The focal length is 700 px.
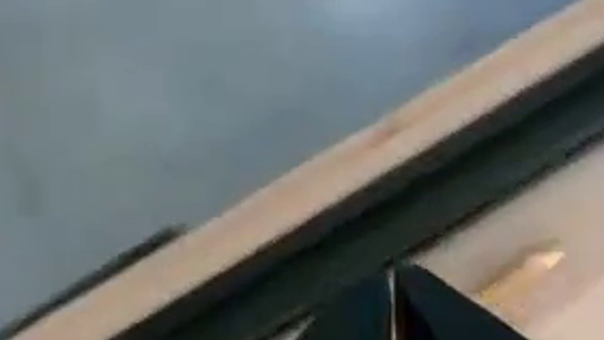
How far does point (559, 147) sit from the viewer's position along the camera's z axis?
18.7cm

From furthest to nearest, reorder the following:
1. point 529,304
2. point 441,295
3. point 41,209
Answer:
1. point 41,209
2. point 529,304
3. point 441,295

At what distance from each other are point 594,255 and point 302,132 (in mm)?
894

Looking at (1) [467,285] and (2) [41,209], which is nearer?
(1) [467,285]

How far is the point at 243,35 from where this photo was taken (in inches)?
45.82

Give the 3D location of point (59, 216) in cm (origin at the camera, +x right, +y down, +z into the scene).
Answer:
(-38.8, 7.4, 113.0)

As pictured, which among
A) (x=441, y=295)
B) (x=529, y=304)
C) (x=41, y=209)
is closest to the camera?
(x=441, y=295)

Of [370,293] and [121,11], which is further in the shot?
[121,11]

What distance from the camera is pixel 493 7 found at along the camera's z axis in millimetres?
1071

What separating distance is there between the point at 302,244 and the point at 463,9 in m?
0.970

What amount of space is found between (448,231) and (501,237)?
1.5 centimetres

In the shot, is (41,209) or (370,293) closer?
(370,293)

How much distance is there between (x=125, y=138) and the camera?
3.775ft

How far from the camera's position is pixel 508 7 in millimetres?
1066

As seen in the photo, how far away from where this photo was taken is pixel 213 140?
3.626ft

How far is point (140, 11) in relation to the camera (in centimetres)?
123.8

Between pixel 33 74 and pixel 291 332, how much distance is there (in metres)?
1.171

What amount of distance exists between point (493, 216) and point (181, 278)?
3.49 inches

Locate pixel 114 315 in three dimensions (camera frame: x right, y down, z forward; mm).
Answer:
(-51, 40, 193)

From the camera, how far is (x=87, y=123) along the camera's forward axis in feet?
3.869

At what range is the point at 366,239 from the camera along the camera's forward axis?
0.617ft

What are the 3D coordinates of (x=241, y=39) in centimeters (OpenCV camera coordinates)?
(-9.8, -21.4, 116.1)

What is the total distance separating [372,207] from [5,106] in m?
1.181
